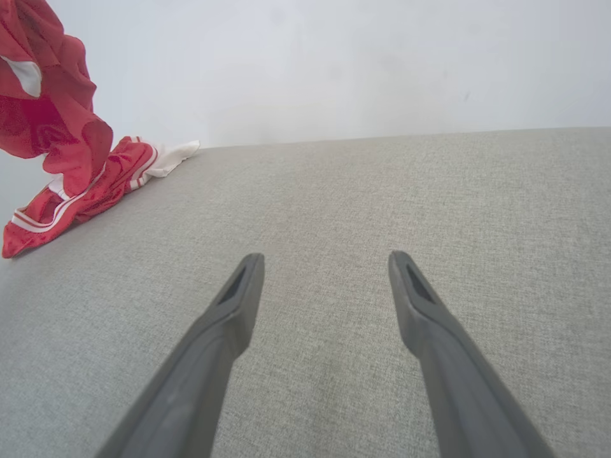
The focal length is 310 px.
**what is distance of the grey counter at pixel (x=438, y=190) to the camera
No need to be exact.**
about 0.25 metres

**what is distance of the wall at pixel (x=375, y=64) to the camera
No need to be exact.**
about 0.52 metres

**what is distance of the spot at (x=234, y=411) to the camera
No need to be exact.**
about 0.16 metres

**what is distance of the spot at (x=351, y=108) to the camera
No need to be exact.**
about 0.58 metres

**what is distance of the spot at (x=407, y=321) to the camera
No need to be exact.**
about 0.08 metres

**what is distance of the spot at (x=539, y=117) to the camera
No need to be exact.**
about 0.44 metres

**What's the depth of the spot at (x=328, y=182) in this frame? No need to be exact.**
about 0.32 metres

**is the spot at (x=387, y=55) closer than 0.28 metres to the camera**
no

